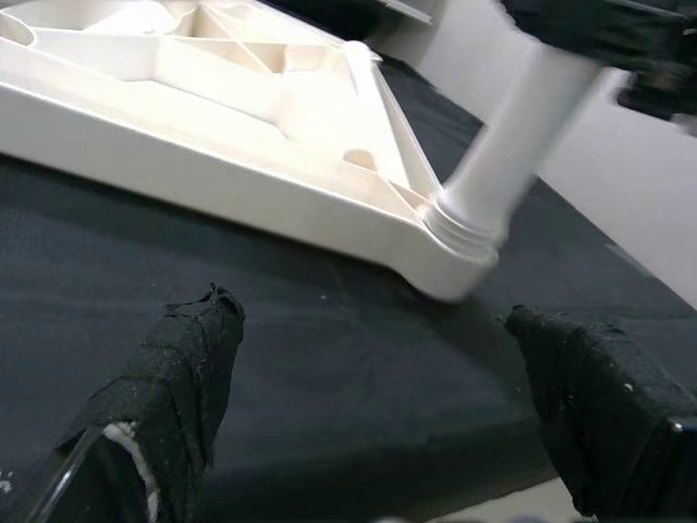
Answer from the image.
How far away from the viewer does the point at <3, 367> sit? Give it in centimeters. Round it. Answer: 15
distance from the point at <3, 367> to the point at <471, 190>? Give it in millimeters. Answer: 232
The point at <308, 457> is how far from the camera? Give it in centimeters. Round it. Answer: 18
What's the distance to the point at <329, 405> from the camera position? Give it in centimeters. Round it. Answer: 20
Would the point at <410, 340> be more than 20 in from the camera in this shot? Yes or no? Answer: no
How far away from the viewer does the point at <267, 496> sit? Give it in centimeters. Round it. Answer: 16
